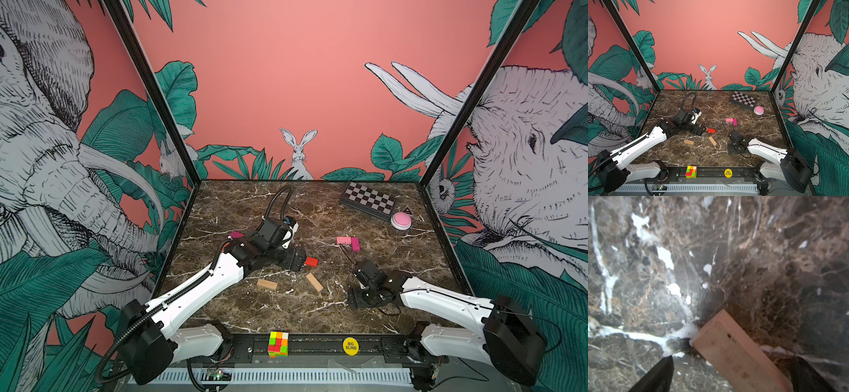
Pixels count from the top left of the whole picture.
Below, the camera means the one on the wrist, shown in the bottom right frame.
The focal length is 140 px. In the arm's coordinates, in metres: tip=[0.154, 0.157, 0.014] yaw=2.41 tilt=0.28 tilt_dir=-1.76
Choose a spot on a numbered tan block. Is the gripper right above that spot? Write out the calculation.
Numbered tan block: at (740, 356)
Where the gripper would land: (731, 363)
Gap right in the image: about 0.006 m
Gap up in the image: about 0.012 m
Image right, in the arm's axes = (cos(yaw), sin(yaw)) = (cos(2.41), sin(2.41)) = (-0.744, 0.668)
Image up, in the arm's axes = (-sin(yaw), cos(yaw)) = (-0.668, -0.744)
Move = gap right * image right + gap up * image up = 0.006 * (-0.744, 0.668) + 0.012 * (-0.668, -0.744) = (-0.012, -0.005) m
Target = tip + move = (0.154, 0.157) + (-0.012, -0.005) = (0.142, 0.152) m
Length of the move = sqrt((-0.012)^2 + (-0.005)^2) = 0.013 m
Lined up (within 0.02 m)? 0.013 < 0.02, so yes
